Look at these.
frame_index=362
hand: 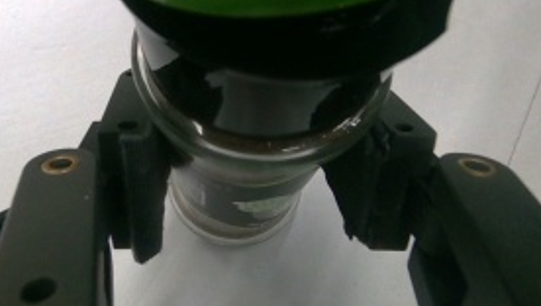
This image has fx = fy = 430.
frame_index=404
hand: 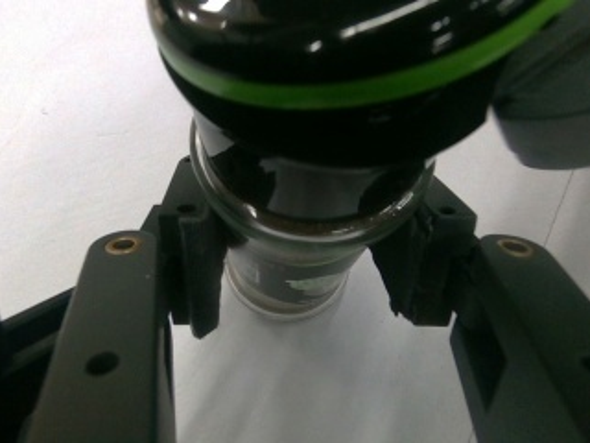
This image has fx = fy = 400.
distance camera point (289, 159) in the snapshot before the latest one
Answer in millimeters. 64 millimetres
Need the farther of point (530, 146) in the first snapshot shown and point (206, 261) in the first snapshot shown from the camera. Point (530, 146) in the first snapshot shown
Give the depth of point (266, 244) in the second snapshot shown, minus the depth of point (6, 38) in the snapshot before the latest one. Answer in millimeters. -83 millimetres
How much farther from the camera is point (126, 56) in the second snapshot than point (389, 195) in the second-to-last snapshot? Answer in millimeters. 95 millimetres
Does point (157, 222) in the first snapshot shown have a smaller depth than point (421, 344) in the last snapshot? Yep
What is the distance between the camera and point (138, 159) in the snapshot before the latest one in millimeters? 71 millimetres
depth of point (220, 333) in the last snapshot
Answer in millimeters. 129 millimetres
